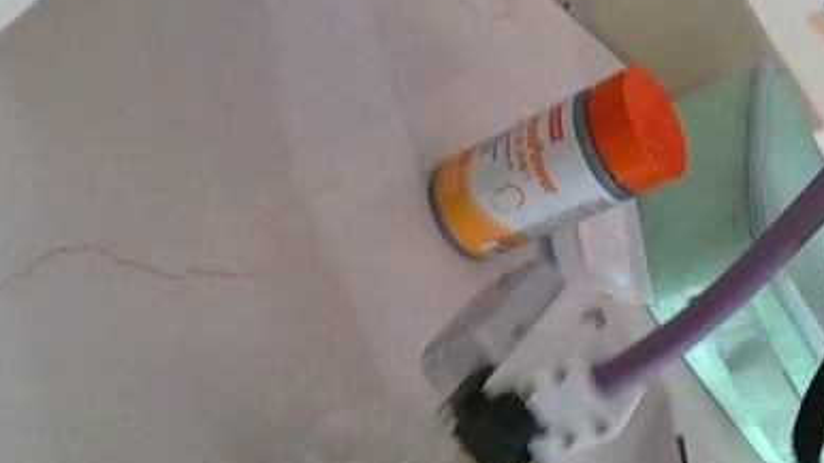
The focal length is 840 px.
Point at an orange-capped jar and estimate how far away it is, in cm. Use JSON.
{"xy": [609, 146], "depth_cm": 33.9}
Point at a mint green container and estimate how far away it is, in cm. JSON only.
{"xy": [754, 152], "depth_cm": 53.0}
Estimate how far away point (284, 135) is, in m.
0.335
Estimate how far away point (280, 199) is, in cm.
32.4
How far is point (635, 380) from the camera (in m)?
0.184
